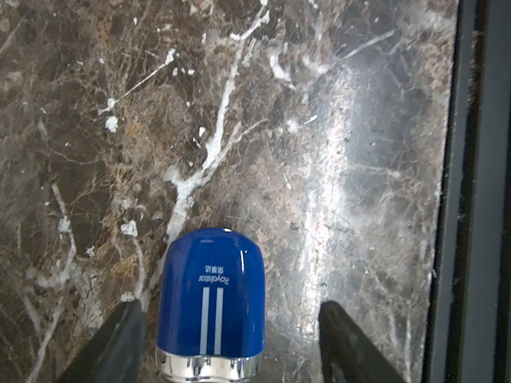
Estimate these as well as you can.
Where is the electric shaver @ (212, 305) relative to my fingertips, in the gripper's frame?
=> Left: 8mm, down: 39mm, forward: 32mm.
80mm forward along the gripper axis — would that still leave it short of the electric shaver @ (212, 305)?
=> No.
